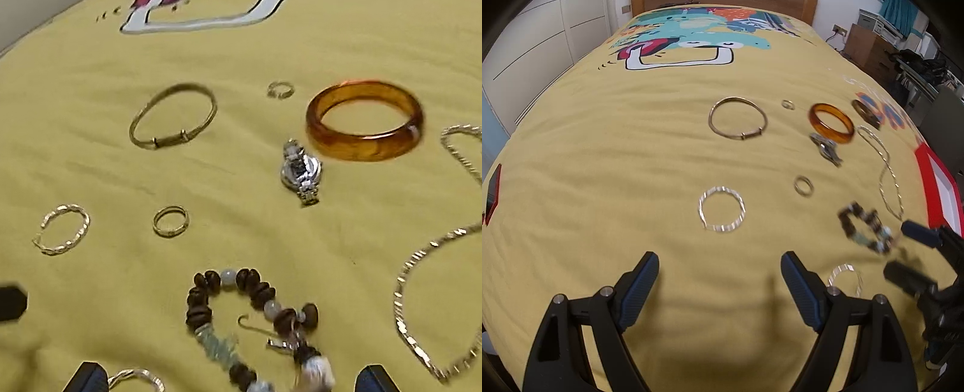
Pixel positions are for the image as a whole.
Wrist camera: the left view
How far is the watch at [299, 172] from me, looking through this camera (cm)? Close to 22.0cm.
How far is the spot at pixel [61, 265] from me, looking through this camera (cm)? Close to 21.4cm.
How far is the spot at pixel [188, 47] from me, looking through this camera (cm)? Close to 38.1cm.
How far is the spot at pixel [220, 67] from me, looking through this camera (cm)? Close to 33.1cm.
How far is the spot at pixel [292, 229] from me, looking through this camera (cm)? Close to 19.3cm.
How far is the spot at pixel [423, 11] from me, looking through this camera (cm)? Close to 37.3cm.
